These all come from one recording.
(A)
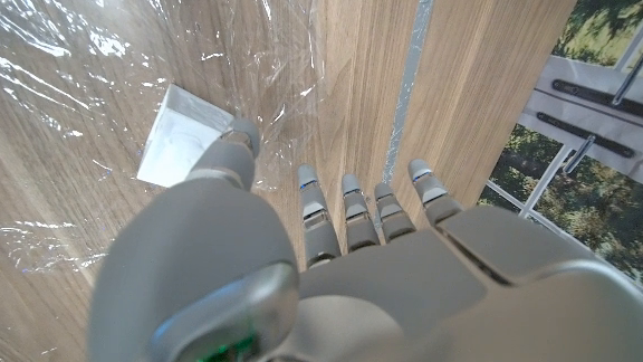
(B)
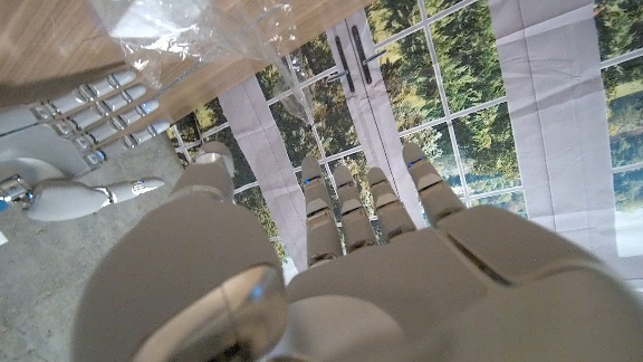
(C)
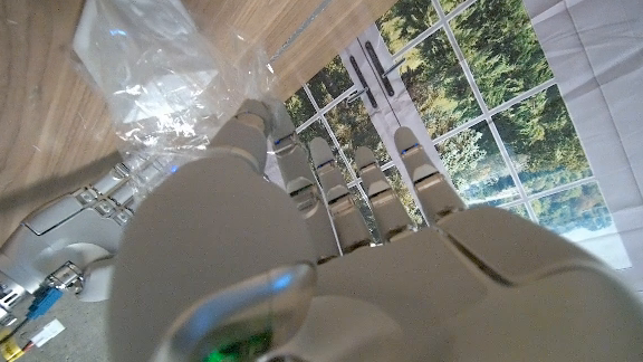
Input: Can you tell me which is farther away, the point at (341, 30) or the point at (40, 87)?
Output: The point at (341, 30).
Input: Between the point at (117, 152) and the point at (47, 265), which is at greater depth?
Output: The point at (117, 152).
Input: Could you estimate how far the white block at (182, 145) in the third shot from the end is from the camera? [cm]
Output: Approximately 17.6 cm.
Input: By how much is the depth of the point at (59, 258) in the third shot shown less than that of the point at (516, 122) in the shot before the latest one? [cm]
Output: 26.0 cm.
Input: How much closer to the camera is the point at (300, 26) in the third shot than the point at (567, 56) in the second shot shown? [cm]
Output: 12.7 cm.
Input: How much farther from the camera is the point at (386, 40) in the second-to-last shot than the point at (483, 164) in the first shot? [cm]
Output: 11.8 cm.
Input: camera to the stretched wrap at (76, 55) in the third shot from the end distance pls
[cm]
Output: Approximately 17.1 cm.
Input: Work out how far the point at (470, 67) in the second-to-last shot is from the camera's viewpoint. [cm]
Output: Approximately 53.2 cm.
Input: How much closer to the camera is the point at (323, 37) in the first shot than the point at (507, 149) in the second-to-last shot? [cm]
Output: 32.6 cm.
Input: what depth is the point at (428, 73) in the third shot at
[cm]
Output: Approximately 53.3 cm.
